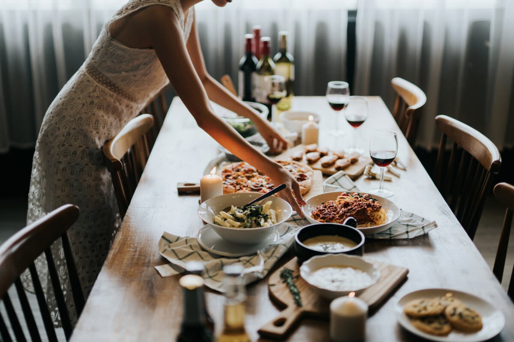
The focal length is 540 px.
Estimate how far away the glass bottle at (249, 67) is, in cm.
250.0
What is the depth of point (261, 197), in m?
1.40
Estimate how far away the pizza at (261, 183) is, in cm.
172.3
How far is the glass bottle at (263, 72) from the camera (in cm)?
239.5
